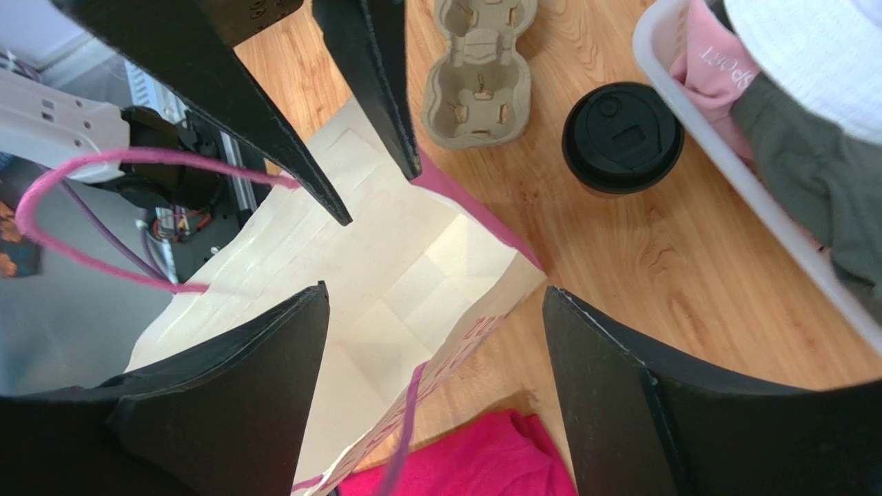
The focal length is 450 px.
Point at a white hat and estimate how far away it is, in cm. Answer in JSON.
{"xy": [809, 38], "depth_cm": 27.5}
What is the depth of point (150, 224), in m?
0.562
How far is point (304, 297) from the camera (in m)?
0.132
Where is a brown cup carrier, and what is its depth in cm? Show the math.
Pixel: (476, 105)
Edge pixels: (431, 69), (530, 77)
Size in the image = √((530 − 431)² + (77 − 69)²) = 99 px
True size ≈ 10.0 cm
Depth = focal length × true size / size in the image = 450 × 10.0 / 99 = 45.5 cm
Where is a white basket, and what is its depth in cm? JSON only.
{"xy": [659, 33], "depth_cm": 33.9}
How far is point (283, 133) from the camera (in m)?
0.136
